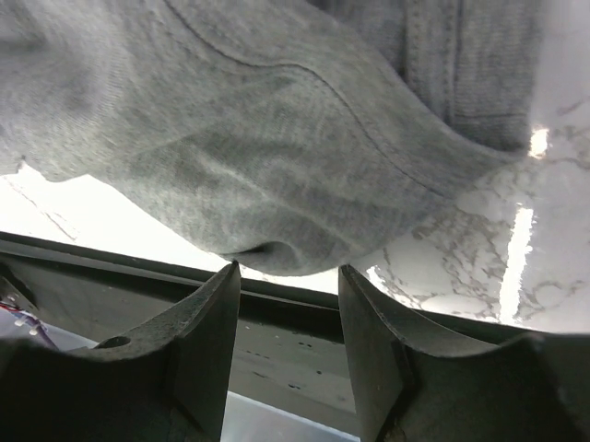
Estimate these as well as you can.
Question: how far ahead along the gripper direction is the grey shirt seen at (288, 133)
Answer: About 1.4 cm.

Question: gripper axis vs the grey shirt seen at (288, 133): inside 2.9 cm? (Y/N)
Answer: N.

